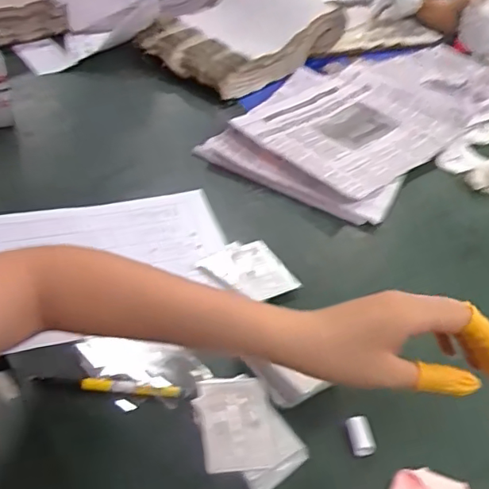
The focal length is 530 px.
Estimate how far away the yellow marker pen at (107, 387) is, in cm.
47.7
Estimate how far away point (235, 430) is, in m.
0.45
